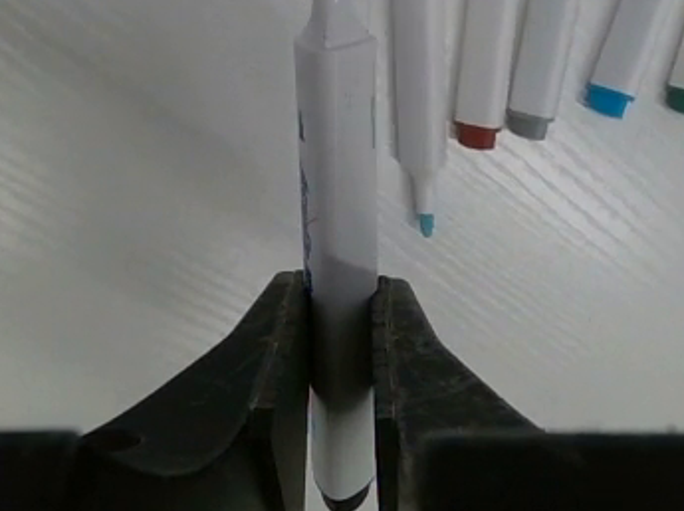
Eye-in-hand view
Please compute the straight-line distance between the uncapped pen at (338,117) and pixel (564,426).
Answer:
16.5 centimetres.
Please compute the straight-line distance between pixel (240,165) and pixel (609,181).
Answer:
10.5 centimetres.
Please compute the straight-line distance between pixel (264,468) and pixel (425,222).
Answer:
13.4 centimetres.
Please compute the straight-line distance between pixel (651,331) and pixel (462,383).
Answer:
17.1 centimetres.
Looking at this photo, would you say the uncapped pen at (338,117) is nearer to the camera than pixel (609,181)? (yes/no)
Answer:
Yes.
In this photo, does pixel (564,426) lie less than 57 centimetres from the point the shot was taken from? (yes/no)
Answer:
Yes.
